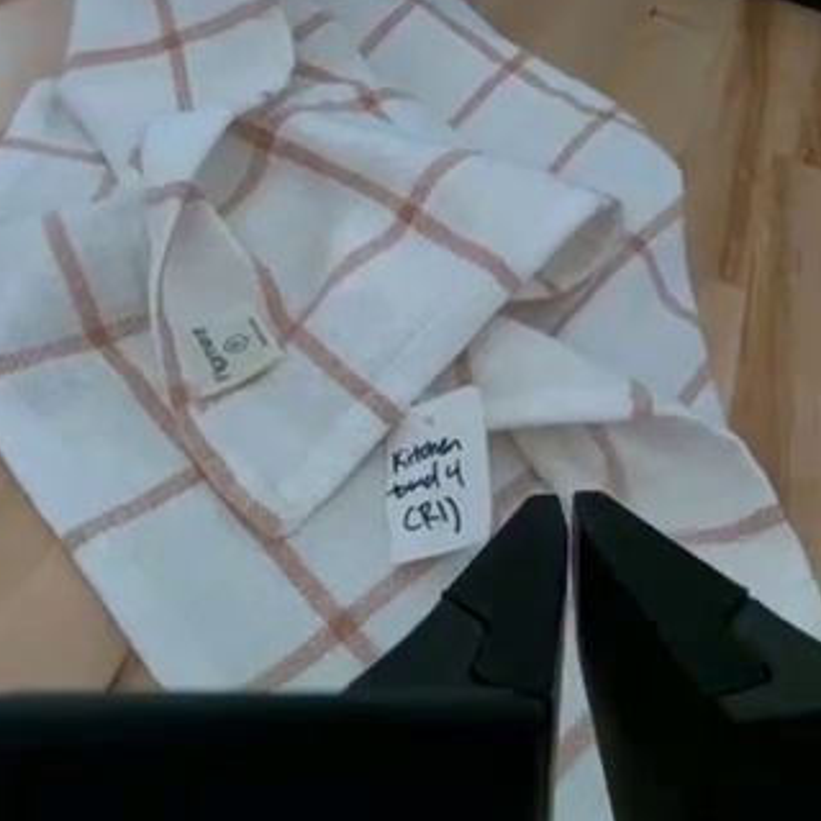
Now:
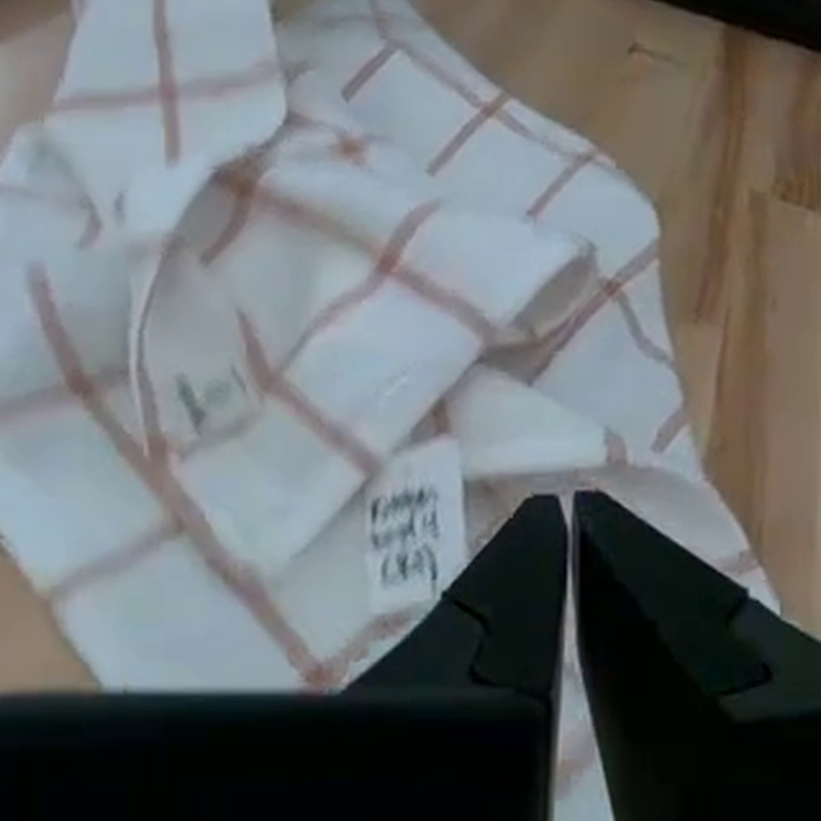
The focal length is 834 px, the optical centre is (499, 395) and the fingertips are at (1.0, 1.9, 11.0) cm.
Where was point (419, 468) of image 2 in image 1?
[442, 418]
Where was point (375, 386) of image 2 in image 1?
[397, 337]
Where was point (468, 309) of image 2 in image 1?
[491, 260]
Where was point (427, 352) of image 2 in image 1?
[448, 304]
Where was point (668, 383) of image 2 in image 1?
[693, 339]
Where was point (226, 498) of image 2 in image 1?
[248, 447]
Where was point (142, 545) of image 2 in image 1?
[161, 491]
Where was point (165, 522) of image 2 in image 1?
[185, 469]
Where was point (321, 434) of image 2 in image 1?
[343, 385]
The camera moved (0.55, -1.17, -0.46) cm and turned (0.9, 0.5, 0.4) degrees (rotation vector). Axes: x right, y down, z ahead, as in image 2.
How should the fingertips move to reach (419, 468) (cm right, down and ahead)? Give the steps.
Match in image 1: (442, 418)
Lens distortion: small
Without the rotation = (442, 418) rotated by (-0.9, -0.5, -0.4) degrees = (435, 432)
Shift in y = 432 − 468 = -36 px
Pixels from centre = 432 − 395 = 37 px
Depth = (focal length × move down − pixels from centre × move ahead) / shift = (834 × (-1.17) − 37 × (-0.46)) / (-36) = (-975.78 − (-17.02)) / (-36) = -958.76 / (-36) = 26.6 cm
Right of the camera = (x − centre x) × depth / focal length = (419 − 499) × 26.6 / 834 = -2.6 cm
Down from the camera = (y − centre y) × depth / focal length = (468 − 395) × 26.6 / 834 = 2.3 cm
Offset = (right, down, depth) − fingertips = (-2.6, 2.3, 26.6) − (1.0, 1.9, 11.0) = (-3.6, 0.4, 15.6) cm
Is that point where the fingertips would close? no
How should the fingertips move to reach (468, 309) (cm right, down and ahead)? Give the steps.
Match in image 1: (491, 260)
Lens distortion: small
Without the rotation = (491, 260) rotated by (-0.9, -0.5, -0.4) degrees = (483, 273)
Shift in y = 273 − 309 = -36 px
Pixels from centre = 273 − 395 = -122 px
Depth = (focal length × move down − pixels from centre × move ahead) / shift = (834 × (-1.17) − (-122) × (-0.46)) / (-36) = (-975.78 − 56.12) / (-36) = -1031.9 / (-36) = 28.7 cm
Right of the camera = (x − centre x) × depth / focal length = (468 − 499) × 28.7 / 834 = -1.1 cm
Down from the camera = (y − centre y) × depth / focal length = (309 − 395) × 28.7 / 834 = -3.0 cm
Offset = (right, down, depth) − fingertips = (-1.1, -3.0, 28.7) − (1.0, 1.9, 11.0) = (-2.1, -4.9, 17.7) cm
Is that point where the fingertips would close? no
